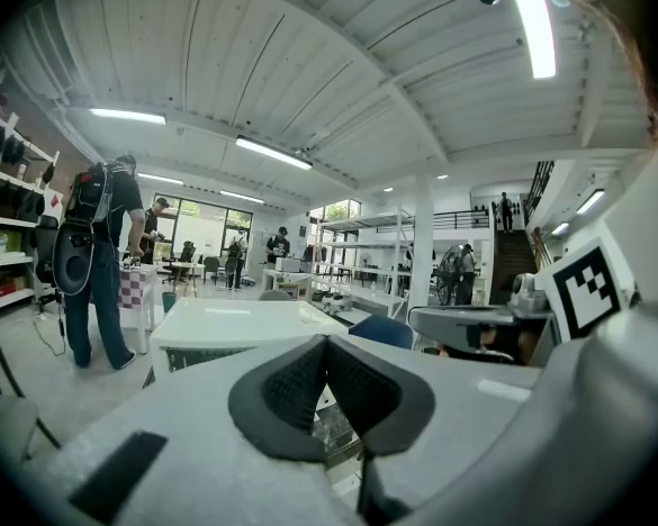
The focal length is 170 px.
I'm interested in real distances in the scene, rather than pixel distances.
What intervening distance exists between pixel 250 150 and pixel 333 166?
1.632 metres

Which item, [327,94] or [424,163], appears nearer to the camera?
[327,94]

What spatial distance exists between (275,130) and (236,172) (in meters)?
1.956

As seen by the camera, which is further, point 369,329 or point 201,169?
point 201,169

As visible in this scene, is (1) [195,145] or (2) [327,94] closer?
(2) [327,94]

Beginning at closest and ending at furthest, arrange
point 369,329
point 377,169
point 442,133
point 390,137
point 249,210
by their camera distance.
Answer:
1. point 369,329
2. point 442,133
3. point 390,137
4. point 377,169
5. point 249,210

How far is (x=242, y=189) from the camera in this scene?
12.723 ft

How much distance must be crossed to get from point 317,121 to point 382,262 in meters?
4.813

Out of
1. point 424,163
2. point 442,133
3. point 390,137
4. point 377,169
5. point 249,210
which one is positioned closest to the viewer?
point 442,133

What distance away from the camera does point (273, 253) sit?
11.747 ft

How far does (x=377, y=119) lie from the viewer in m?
1.746

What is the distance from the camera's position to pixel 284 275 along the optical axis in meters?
2.992

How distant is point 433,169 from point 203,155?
4377 millimetres

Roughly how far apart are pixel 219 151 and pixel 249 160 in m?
0.612

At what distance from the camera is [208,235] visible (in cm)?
420.1

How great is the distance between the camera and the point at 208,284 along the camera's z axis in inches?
155.97

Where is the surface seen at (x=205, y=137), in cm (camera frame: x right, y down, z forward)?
(-214.1, -213.6, 207.6)

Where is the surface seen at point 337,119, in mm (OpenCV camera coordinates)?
(129, -1910, 1825)

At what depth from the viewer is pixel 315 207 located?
182.90 inches

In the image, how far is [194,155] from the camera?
256.1cm

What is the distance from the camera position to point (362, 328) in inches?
36.40

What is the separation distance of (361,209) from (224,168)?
153.77 inches

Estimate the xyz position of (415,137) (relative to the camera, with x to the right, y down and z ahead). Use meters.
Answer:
(1.273, -1.802, 1.941)
